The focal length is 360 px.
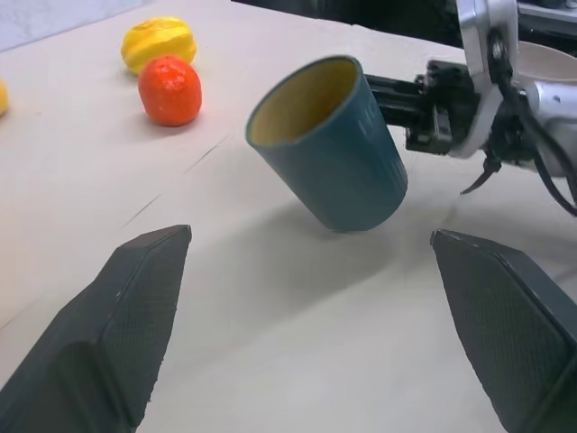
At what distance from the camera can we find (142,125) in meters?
0.41

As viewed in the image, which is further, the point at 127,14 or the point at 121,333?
the point at 127,14

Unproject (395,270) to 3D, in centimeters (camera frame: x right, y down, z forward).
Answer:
(8.4, 4.1, 27.8)

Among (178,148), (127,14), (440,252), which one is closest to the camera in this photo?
(440,252)

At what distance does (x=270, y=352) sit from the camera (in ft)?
0.78

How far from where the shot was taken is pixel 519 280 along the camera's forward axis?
0.221 ft

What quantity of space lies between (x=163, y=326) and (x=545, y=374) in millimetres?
75

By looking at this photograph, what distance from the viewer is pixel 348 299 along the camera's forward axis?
26.3 centimetres

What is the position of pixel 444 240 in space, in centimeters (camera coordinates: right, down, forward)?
(4.3, 0.6, 9.7)

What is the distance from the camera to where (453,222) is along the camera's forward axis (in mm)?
303

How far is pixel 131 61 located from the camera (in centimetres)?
47.9

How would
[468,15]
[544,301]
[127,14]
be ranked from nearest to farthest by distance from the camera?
1. [544,301]
2. [468,15]
3. [127,14]

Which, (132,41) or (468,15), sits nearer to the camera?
(468,15)

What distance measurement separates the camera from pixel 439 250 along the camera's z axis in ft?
0.33

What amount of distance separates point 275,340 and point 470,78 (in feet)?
0.70

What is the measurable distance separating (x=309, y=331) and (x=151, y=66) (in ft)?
1.08

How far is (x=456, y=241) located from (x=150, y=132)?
38.2 cm

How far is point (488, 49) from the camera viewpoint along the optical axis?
201mm

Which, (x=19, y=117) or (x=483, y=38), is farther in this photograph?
(x=19, y=117)

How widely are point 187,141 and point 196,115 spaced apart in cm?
4.4

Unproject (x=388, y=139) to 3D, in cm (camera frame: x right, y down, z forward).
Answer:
(6.6, -5.2, 23.4)

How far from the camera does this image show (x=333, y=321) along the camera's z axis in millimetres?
252

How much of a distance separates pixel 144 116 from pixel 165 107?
0.04 meters
